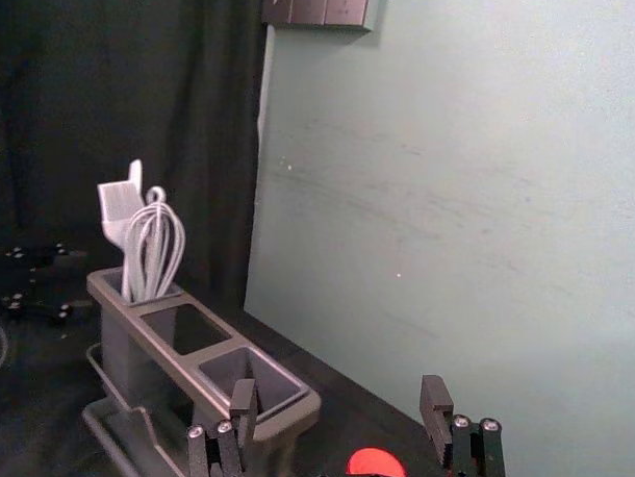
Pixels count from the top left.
Prompt: How far is the spot at pixel x=430, y=250 from the spot at pixel x=375, y=100 in cm?
Response: 30.3 cm

Prompt: For the log: distance between the spot at pixel x=284, y=325 and the spot at pixel x=507, y=423 in cm?
Response: 53.0 cm

Prompt: Depth to the spot at pixel x=507, y=423, please. (Unit: cm)
Response: 72.6 cm

